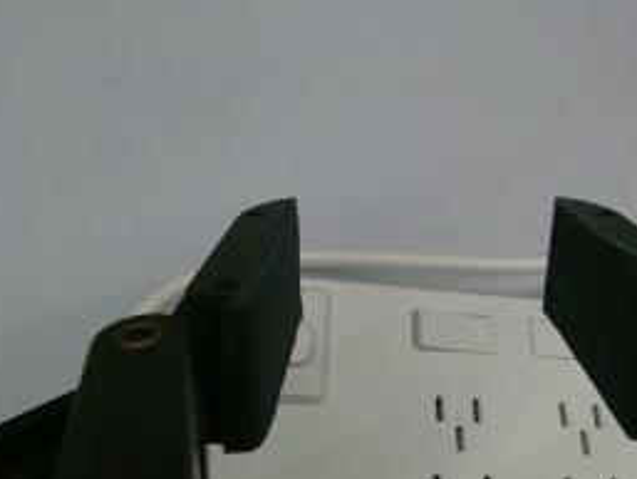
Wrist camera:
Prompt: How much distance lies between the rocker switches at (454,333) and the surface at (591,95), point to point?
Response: 7.3 inches

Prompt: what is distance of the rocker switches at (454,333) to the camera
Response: 7.2 inches

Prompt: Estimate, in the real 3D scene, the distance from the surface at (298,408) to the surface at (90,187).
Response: 4.9 inches

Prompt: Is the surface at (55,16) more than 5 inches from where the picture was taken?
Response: yes

